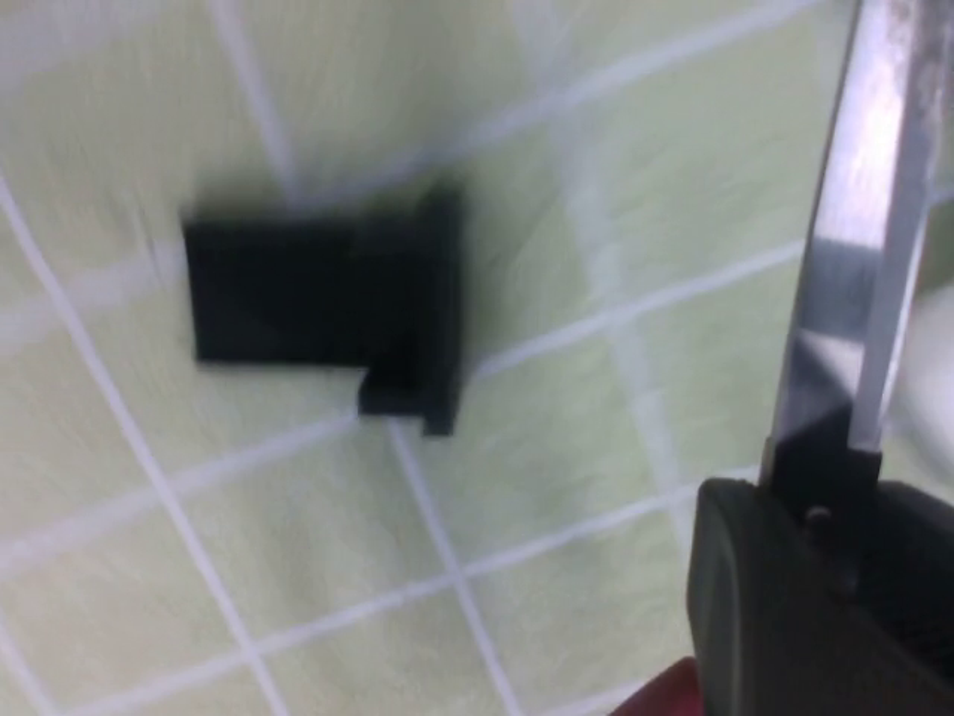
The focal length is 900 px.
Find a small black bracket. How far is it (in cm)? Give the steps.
Location: (321, 299)
Opposite edges: (193, 308), (464, 308)
Span in the image = 464 - 193 = 271 px
Actual span: about 5.3 cm
Depth = focal length * actual span / span in the image = 900 * 5.3 / 271 = 17.6 cm
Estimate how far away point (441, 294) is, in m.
0.165
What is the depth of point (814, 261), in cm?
9.9
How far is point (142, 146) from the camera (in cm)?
17.5
